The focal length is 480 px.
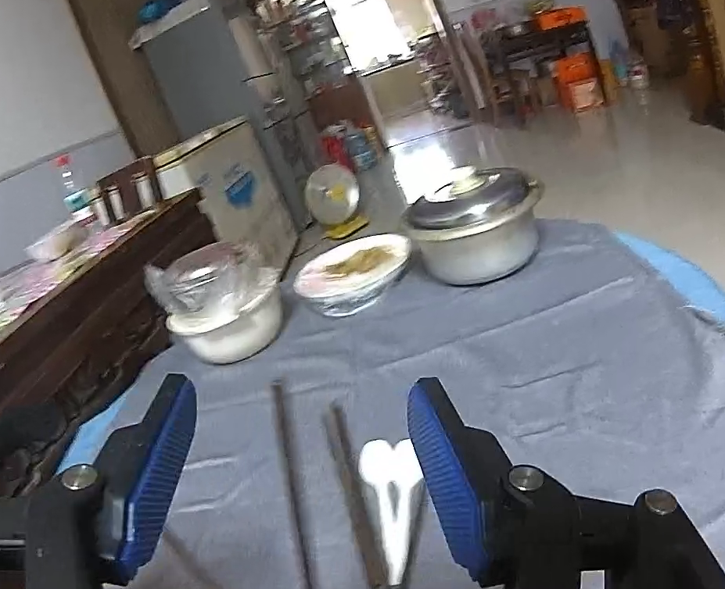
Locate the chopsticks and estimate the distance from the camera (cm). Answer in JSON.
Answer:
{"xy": [356, 497], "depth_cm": 41.1}

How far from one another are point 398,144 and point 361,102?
0.603 meters

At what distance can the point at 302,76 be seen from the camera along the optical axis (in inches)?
176.17

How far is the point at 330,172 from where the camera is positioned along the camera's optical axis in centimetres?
282.9

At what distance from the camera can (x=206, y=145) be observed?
207.3 centimetres

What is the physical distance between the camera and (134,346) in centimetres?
81.1

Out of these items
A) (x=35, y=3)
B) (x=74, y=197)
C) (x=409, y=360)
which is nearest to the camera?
(x=409, y=360)

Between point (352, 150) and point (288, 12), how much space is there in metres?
1.590

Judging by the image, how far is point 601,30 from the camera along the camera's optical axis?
387.2 cm

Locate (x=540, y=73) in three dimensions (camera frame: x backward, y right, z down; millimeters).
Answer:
(-3987, 1742, -2032)

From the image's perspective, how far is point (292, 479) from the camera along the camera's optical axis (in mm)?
456

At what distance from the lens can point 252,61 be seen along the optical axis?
9.810ft

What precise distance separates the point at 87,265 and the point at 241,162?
1.825 meters

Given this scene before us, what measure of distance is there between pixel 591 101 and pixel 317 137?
254.8cm

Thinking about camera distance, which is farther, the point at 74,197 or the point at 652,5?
the point at 652,5

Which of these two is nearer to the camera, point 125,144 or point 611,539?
point 611,539

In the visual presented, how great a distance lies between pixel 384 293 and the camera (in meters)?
0.742

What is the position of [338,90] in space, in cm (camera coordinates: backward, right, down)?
(-445.1, -20.3, -201.3)
